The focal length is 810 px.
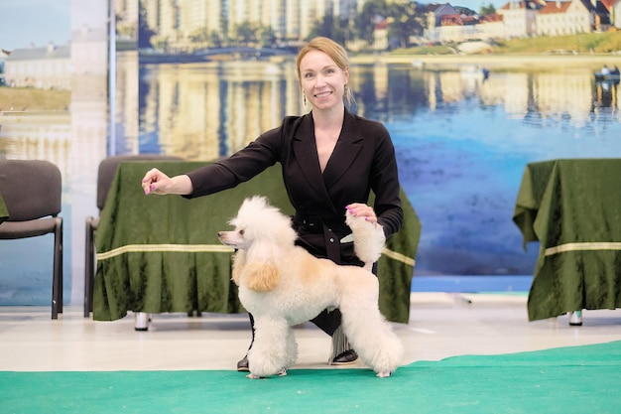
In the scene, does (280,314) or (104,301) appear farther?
(104,301)

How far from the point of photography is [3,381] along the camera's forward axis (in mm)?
2799

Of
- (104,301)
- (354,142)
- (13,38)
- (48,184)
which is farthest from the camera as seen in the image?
(13,38)

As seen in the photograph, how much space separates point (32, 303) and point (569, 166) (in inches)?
158

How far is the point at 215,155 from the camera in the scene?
6590 millimetres

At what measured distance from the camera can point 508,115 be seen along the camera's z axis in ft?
21.9

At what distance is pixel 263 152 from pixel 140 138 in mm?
3465

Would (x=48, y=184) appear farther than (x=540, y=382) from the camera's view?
Yes

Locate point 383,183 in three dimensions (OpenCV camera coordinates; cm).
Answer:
(28, -9, 312)

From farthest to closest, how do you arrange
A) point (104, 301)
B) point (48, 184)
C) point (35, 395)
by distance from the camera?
point (48, 184)
point (104, 301)
point (35, 395)

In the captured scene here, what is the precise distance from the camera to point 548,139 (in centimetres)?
664

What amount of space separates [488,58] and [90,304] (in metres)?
3.82

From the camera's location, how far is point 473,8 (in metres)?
6.76

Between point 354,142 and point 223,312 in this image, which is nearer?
point 354,142

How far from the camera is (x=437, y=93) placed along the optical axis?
21.9 ft

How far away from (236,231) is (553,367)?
128 centimetres

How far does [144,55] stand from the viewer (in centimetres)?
651

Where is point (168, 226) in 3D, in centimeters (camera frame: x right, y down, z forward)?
(-75, 10, 422)

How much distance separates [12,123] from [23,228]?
1434 millimetres

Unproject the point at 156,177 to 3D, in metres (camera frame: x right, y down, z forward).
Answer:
(-0.51, -0.10, 2.66)

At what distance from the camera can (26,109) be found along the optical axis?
6.19 meters

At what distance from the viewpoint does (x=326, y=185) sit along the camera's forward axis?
304 cm

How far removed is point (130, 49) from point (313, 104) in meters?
3.78
